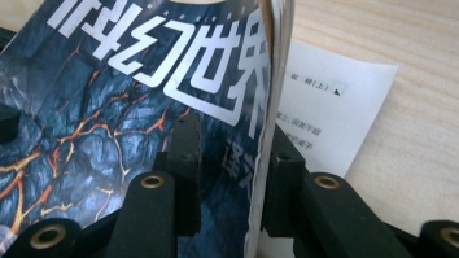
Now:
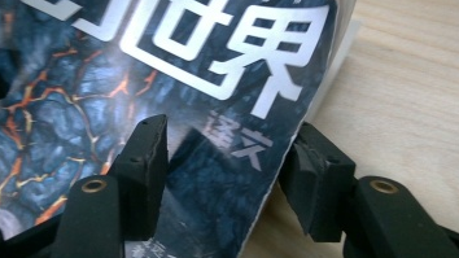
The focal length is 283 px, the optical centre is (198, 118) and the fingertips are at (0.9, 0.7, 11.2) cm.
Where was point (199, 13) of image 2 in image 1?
[222, 47]
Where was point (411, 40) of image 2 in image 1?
[442, 77]
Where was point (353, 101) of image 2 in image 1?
[381, 140]
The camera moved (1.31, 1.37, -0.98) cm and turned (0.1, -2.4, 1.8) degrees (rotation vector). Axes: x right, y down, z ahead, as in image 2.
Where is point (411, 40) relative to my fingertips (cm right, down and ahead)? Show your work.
Same point in image 1: (442, 77)
Lens distortion: small
Without the rotation = (442, 77) rotated by (-0.1, 2.4, -1.8) degrees = (462, 68)
Disparity in x = 462 - 411 = 51 px
Pixels from centre = 462 - 198 = 264 px
Depth = (focal length × move right - pixels from centre × move ahead) / disparity = (283 × 1.31 - 264 × (-0.98)) / 51 = (370.73 - (-258.72)) / 51 = 629.45 / 51 = 12.3 cm
Right of the camera ≈ 9.4 cm
Down from the camera ≈ -3.5 cm
From the fingertips = (right, down, depth) - fingertips = (9.4, -3.5, 12.3) - (0.9, 0.7, 11.2) = (8.5, -4.2, 1.1) cm
Between the fingers? no
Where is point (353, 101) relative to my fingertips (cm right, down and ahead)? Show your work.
Same point in image 1: (381, 140)
Lens distortion: small
Without the rotation = (381, 140) rotated by (-0.1, 2.4, -1.8) degrees = (399, 135)
Disparity in x = 399 - 353 = 46 px
Pixels from centre = 399 - 198 = 201 px
Depth = (focal length × move right - pixels from centre × move ahead) / disparity = (283 × 1.31 - 201 × (-0.98)) / 46 = (370.73 - (-196.98)) / 46 = 567.71 / 46 = 12.3 cm
Right of the camera = (x - centre x) × depth / focal length = (353 - 198) × 12.3 / 283 = 6.7 cm
Down from the camera = (y - centre y) × depth / focal length = (101 - 118) × 12.3 / 283 = -0.7 cm
From the fingertips = (right, down, depth) - fingertips = (6.7, -0.7, 12.3) - (0.9, 0.7, 11.2) = (5.8, -1.4, 1.1) cm
Between the fingers? no
